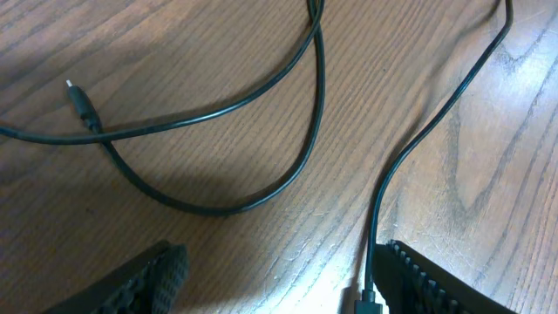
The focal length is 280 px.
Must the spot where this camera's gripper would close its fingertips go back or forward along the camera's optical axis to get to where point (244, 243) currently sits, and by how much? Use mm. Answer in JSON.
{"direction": "forward", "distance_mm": 66}

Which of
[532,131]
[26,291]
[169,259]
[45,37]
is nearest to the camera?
[169,259]

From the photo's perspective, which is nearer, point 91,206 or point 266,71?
point 91,206

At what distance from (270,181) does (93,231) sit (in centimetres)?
10.0

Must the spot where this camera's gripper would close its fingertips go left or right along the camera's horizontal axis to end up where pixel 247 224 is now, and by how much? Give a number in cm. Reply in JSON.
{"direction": "left", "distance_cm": 1.9}

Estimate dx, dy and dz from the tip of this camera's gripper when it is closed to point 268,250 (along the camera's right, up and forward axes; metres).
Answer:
(-0.007, -0.020, 0.067)

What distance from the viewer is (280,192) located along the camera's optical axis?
172 mm

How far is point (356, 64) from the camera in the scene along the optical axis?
20.5cm

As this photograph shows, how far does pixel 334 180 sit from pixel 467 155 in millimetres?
104

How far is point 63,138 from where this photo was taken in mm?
157

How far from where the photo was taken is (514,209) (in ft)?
0.650

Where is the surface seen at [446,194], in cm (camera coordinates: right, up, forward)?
(11.3, -2.5, 19.2)

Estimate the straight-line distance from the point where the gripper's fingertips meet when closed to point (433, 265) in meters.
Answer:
0.047

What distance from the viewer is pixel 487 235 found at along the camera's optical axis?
0.189 m

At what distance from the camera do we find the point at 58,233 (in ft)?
0.481

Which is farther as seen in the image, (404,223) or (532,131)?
(532,131)

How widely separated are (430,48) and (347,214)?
0.150 metres

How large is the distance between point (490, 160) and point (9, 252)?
0.300 meters

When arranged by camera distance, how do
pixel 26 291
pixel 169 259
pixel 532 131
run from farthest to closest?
pixel 532 131, pixel 26 291, pixel 169 259

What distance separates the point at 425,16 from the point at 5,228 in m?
0.311

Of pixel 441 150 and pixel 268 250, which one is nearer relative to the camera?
pixel 268 250

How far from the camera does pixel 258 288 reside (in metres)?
0.157

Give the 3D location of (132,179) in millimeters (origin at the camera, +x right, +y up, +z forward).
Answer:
(-83, -12, 158)

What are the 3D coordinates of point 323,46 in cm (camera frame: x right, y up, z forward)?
(3.1, 8.0, 20.5)

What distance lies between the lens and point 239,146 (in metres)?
0.175

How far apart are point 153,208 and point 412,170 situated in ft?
0.542

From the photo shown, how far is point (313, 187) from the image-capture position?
0.177 m
